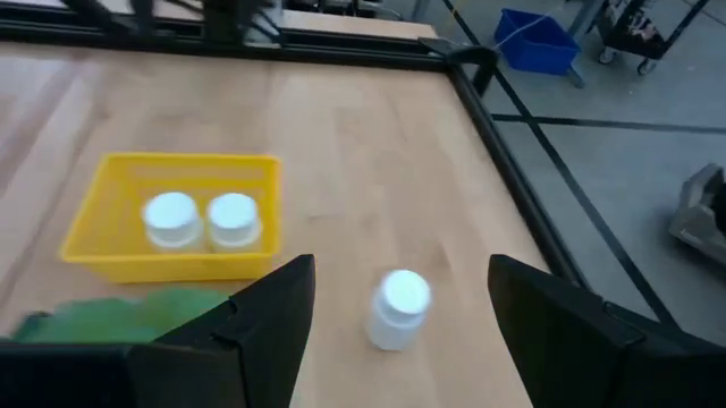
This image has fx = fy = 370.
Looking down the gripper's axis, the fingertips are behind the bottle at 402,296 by 13 centimetres.
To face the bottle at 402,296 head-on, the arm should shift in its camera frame down.
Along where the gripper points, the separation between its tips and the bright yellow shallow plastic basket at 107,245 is 18 centimetres.
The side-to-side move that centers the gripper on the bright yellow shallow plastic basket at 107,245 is 23 centimetres left.
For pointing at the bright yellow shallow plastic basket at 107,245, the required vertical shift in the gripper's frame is down.
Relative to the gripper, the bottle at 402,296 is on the right.
